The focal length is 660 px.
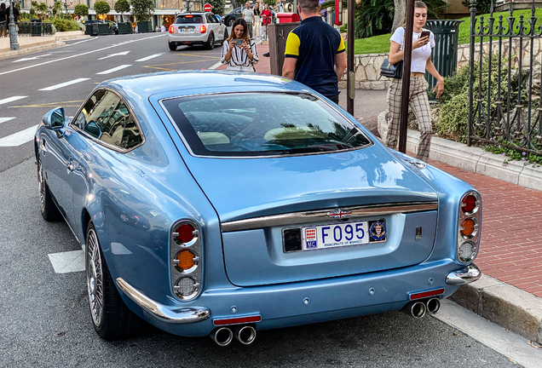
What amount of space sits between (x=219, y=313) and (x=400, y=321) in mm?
1475

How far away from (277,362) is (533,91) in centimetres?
616

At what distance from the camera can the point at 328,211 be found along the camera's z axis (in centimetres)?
319

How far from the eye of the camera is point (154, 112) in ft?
12.8

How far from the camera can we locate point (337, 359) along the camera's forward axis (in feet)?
11.7

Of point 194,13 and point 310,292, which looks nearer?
point 310,292

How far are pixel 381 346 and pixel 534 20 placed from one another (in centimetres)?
443

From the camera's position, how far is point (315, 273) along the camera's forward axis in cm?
321

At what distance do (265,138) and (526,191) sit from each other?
3854 mm

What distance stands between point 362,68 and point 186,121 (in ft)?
42.8

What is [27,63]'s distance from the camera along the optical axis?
27.4 metres

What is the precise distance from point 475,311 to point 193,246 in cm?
212

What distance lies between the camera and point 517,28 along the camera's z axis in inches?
275

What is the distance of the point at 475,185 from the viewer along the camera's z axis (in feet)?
22.8

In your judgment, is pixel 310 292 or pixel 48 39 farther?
pixel 48 39

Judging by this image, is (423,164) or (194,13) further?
(194,13)

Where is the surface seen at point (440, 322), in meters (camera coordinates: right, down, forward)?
(1.05, 0.86, 4.10)

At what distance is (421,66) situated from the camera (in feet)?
22.2

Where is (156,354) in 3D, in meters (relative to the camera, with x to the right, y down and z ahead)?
(-0.63, 0.94, 3.64)

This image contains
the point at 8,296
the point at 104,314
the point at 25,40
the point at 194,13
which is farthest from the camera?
the point at 25,40

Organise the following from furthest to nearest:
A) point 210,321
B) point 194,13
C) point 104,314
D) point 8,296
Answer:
point 194,13
point 8,296
point 104,314
point 210,321

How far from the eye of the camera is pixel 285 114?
13.6 feet

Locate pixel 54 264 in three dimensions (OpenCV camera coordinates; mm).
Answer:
(-1681, 624, 5125)
